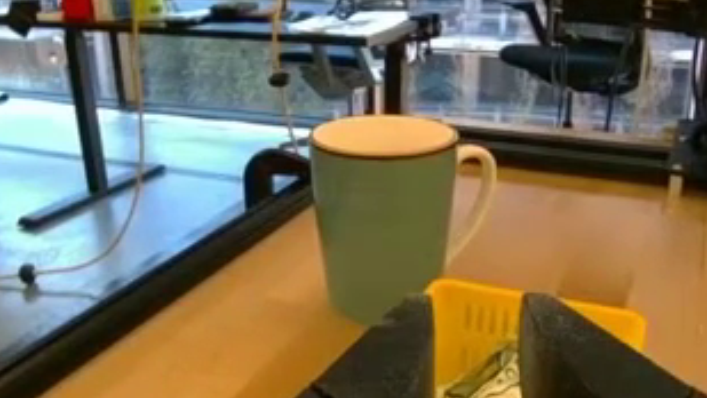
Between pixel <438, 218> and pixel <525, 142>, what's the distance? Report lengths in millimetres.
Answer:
382 millimetres.
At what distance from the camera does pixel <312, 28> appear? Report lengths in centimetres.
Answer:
206.8 centimetres.
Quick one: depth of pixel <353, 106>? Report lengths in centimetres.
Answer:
283.8 centimetres.
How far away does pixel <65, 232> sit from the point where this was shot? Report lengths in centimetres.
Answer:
266.0 centimetres.
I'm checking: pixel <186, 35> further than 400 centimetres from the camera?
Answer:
No.
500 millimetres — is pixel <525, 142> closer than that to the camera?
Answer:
No.
